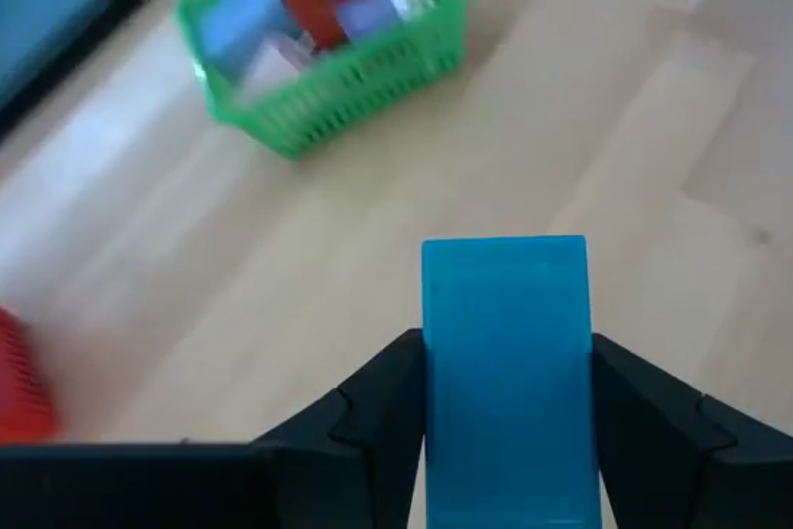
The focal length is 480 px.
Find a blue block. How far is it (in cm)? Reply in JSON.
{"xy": [507, 307], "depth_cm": 9.7}
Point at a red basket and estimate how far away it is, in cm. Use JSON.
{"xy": [21, 420], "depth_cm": 23.6}
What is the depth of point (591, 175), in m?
0.26
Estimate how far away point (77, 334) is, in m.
0.28
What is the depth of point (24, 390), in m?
0.25
